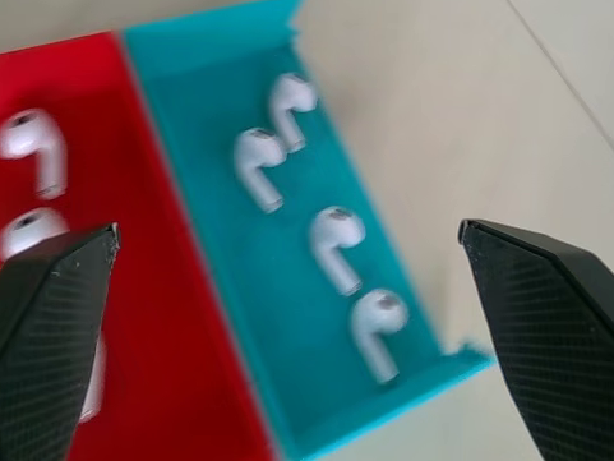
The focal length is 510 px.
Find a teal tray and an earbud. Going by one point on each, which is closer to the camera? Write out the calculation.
Teal tray: pixel (244, 56), depth: about 26.2 cm
Earbud: pixel (32, 133), depth: about 21.7 cm
Comparison: 21.7 < 26.2
Answer: earbud
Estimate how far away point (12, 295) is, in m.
0.067
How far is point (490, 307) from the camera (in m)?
0.092
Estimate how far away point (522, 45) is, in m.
0.313
